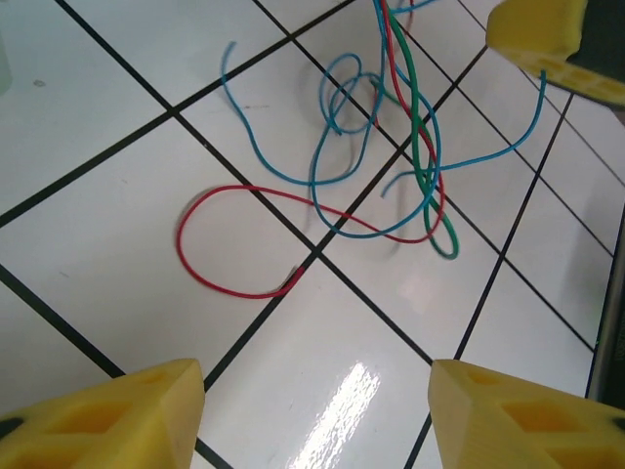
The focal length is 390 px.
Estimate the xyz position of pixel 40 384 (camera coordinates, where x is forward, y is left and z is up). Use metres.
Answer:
(0.134, 0.094, -0.052)

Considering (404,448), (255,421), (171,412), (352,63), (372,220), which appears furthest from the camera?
(352,63)

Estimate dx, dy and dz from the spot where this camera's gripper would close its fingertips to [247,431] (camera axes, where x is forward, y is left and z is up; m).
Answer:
(0.063, 0.027, -0.045)

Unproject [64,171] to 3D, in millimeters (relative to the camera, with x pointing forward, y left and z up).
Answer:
(160, 102, 27)

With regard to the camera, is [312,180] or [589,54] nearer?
[589,54]

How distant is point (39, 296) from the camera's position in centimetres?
14.2

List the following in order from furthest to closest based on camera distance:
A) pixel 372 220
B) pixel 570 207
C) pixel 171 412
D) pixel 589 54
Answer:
pixel 570 207 > pixel 372 220 > pixel 589 54 > pixel 171 412

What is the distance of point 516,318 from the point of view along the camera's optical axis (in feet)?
0.81

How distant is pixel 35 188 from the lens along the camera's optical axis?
153 millimetres

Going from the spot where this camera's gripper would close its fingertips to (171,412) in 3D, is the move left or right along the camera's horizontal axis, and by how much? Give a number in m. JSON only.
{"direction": "left", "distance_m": 0.029}

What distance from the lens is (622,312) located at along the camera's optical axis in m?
0.29

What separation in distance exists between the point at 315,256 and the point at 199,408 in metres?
0.11

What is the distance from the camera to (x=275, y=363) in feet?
0.56

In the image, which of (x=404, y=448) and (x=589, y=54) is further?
(x=404, y=448)

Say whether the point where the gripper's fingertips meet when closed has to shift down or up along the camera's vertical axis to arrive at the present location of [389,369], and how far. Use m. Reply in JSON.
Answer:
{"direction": "down", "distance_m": 0.033}

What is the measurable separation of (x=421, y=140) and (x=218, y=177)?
0.482 feet

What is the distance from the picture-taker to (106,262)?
6.12 inches

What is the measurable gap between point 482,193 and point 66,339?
10.21 inches

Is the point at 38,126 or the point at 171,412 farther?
the point at 38,126

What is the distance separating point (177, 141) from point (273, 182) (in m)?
0.05

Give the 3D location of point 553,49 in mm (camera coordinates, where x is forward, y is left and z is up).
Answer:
(137, -87, 67)

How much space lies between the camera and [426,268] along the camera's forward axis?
22.8 cm

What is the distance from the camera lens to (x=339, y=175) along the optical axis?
0.22m

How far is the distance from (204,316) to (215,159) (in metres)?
0.08

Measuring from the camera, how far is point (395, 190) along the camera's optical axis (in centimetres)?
23.8

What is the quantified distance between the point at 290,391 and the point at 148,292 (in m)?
0.07

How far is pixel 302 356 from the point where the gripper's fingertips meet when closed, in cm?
8.6
